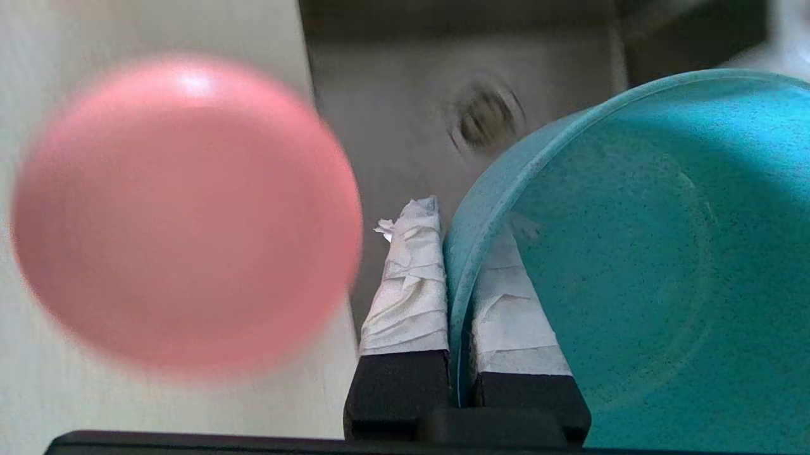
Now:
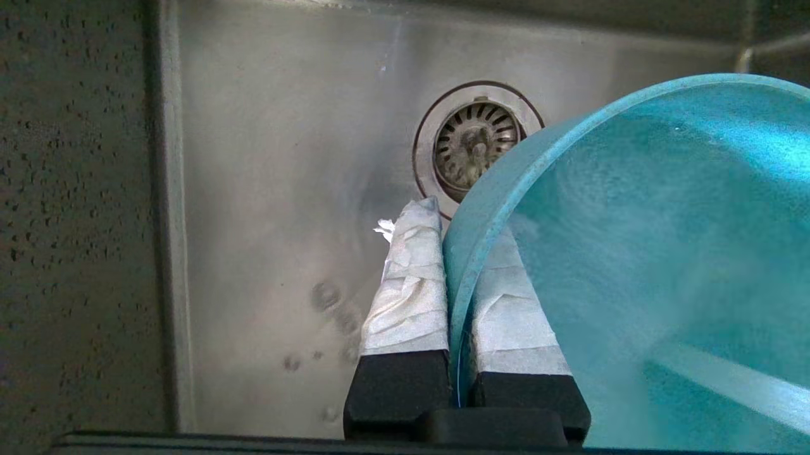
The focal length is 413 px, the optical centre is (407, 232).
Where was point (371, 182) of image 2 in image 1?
[426, 150]
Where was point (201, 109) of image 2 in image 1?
[329, 125]
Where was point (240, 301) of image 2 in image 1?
[365, 234]
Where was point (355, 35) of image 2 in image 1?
[403, 70]
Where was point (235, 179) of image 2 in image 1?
[352, 161]
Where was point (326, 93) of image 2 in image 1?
[393, 104]
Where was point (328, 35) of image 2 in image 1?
[389, 72]
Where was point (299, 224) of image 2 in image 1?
[391, 182]
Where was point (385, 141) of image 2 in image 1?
[429, 125]
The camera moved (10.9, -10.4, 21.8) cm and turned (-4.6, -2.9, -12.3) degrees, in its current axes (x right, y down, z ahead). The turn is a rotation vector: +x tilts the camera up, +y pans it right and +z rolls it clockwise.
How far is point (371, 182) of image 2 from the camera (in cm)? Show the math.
Match in image 1: (426, 150)
Lens distortion: small
Without the rotation = (426, 150) rotated by (4.6, 2.9, 12.3) degrees = (469, 123)
Shift in x = 469 − 371 = 98 px
Pixels from centre = 469 − 407 = 62 px
Depth = (focal length × move right − pixels from centre × move ahead) / shift = (413 × 10.9 − 62 × 21.8) / 98 = (4501.7 − 1351.6) / 98 = 3150.1 / 98 = 32.1 cm
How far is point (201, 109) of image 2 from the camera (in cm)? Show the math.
Match in image 1: (329, 125)
Lens distortion: small
Without the rotation = (329, 125) rotated by (4.6, 2.9, 12.3) degrees = (377, 78)
Shift in x = 377 − 201 = 176 px
Pixels from centre = 377 − 407 = -30 px
Depth = (focal length × move right − pixels from centre × move ahead) / shift = (413 × 10.9 − (-30) × 21.8) / 176 = (4501.7 − (-654)) / 176 = 5155.7 / 176 = 29.3 cm
